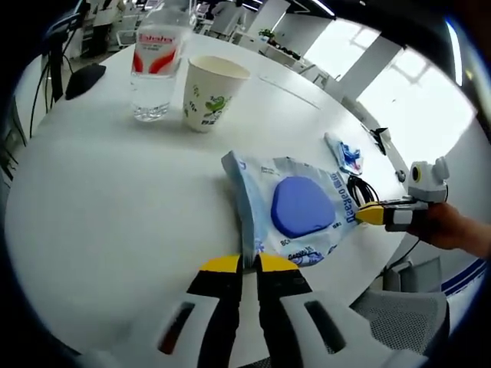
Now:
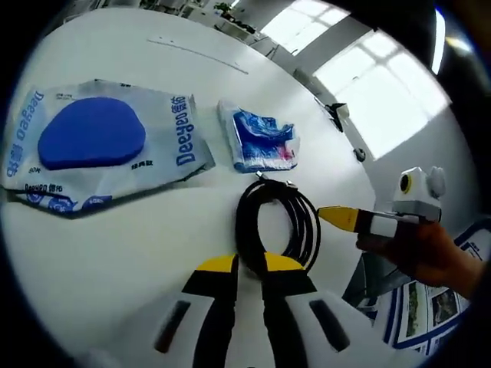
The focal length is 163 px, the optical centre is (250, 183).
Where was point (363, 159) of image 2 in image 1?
[403, 180]
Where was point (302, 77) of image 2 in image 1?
[348, 104]
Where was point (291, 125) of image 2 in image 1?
[359, 149]
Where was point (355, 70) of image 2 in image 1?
[393, 93]
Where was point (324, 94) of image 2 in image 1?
[368, 119]
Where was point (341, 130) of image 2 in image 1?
[385, 153]
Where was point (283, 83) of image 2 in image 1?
[340, 115]
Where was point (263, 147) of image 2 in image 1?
[347, 161]
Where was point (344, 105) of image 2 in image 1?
[386, 129]
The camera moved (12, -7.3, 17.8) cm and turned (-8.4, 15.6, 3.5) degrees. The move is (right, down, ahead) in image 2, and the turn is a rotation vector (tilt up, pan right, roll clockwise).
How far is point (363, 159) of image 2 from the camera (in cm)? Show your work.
Match in image 1: (403, 180)
Lens distortion: too large to triangulate
Depth by eye ≈ 125.7 cm
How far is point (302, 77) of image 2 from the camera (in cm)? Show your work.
Match in image 1: (348, 104)
Lens distortion: too large to triangulate
Depth by eye ≈ 173.9 cm
